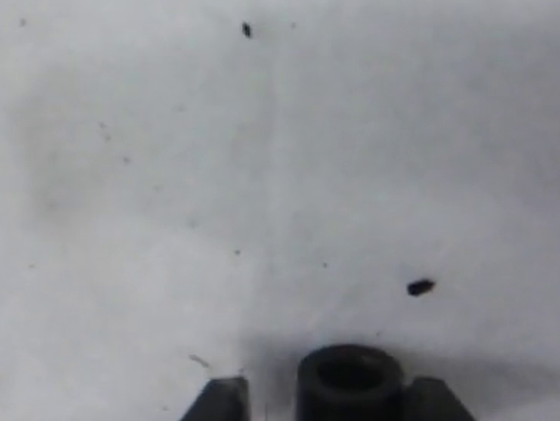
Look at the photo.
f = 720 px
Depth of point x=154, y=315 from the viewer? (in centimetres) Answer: I'd say 13.1 cm.
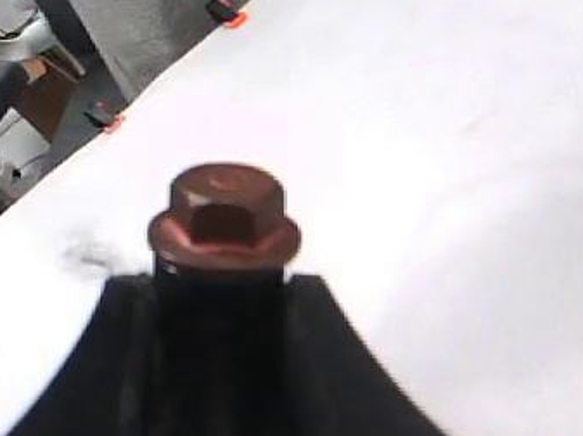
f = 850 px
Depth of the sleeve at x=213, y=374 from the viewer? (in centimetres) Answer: I'd say 11.0 cm.
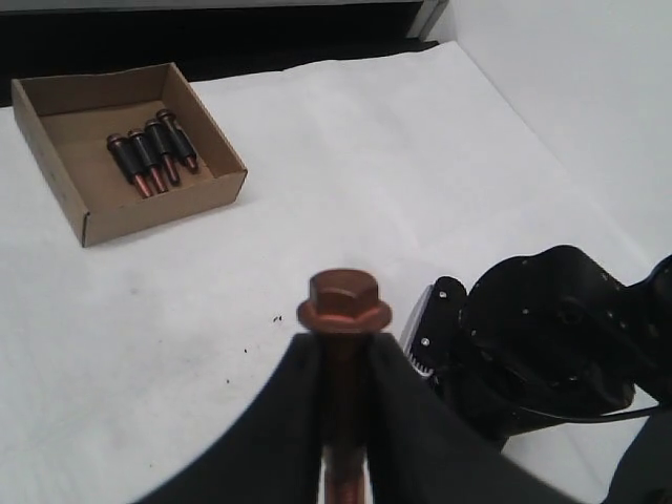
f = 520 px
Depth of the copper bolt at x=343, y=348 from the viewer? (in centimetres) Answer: I'd say 10.4 cm.
